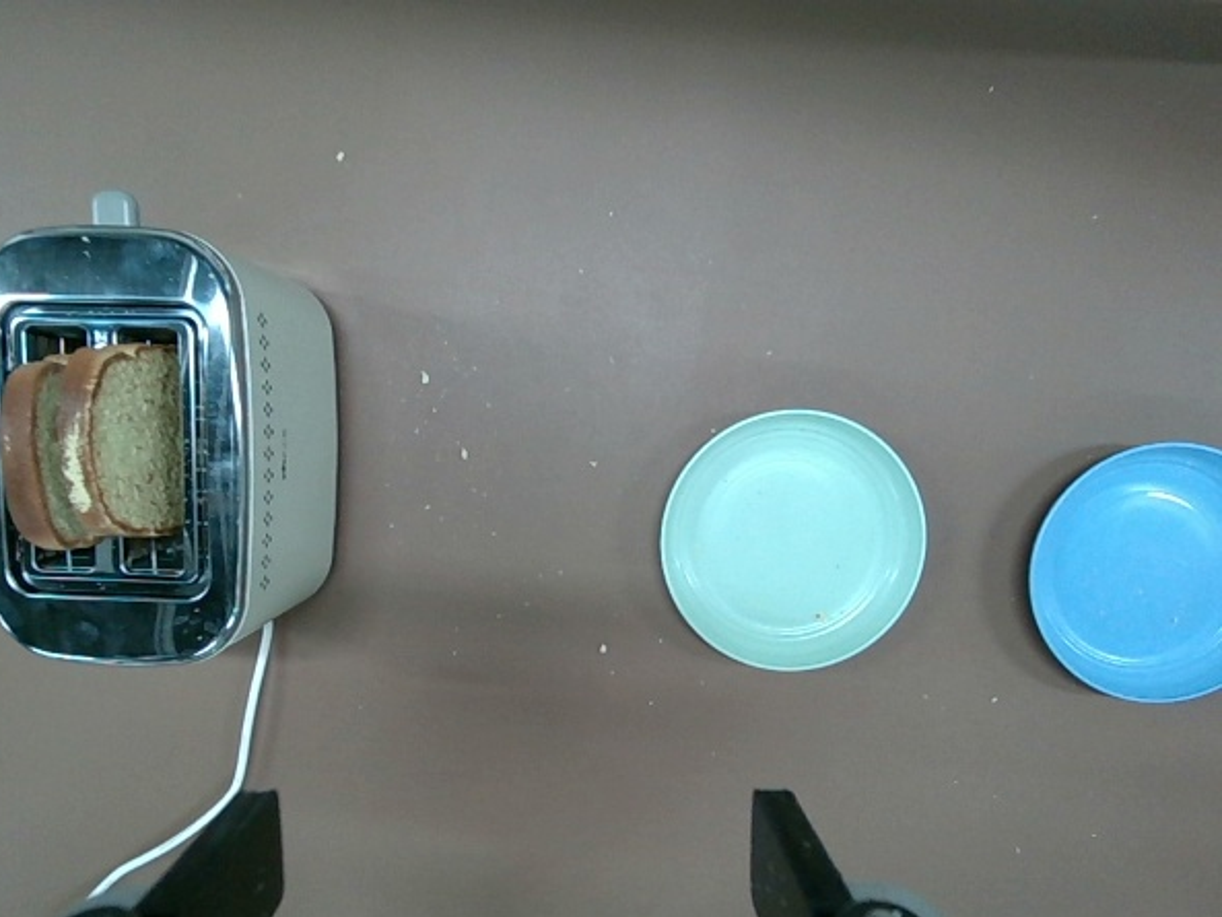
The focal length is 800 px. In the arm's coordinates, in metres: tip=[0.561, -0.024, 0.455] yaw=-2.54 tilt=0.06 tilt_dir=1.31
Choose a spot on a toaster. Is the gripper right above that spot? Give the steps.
Toaster: at (172, 598)
Spot straight below the gripper: (584, 507)
Offset right in the picture: about -0.231 m
Offset up in the picture: about -0.023 m
Picture right, in the arm's axes = (cos(yaw), sin(yaw)) = (cos(-2.54), sin(-2.54)) = (-0.824, -0.566)
Picture up, in the arm's axes = (-sin(yaw), cos(yaw)) = (0.566, -0.824)
Move = offset right * picture right + offset up * picture up = -0.231 * (-0.824, -0.566) + (-0.023) * (0.566, -0.824) = (0.177, 0.150) m
Goal = tip + move = (0.561, -0.024) + (0.177, 0.150) = (0.738, 0.126) m
Length of the move = sqrt(0.177^2 + 0.150^2) = 0.232 m
Lined up (within 0.02 m)? 0.232 >= 0.02, so no
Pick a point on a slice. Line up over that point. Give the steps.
Slice: at (120, 406)
Spot straight below the gripper: (584, 507)
Offset right in the picture: about -0.239 m
Offset up in the picture: about 0.085 m
Picture right, in the arm's axes = (cos(yaw), sin(yaw)) = (cos(-2.54), sin(-2.54)) = (-0.824, -0.566)
Picture up, in the arm's axes = (-sin(yaw), cos(yaw)) = (0.566, -0.824)
Move = offset right * picture right + offset up * picture up = -0.239 * (-0.824, -0.566) + 0.085 * (0.566, -0.824) = (0.245, 0.065) m
Goal = tip + move = (0.561, -0.024) + (0.245, 0.065) = (0.806, 0.041) m
Length of the move = sqrt(0.245^2 + 0.065^2) = 0.253 m
Lined up before the move (within 0.02 m)? 0.253 >= 0.02, so no
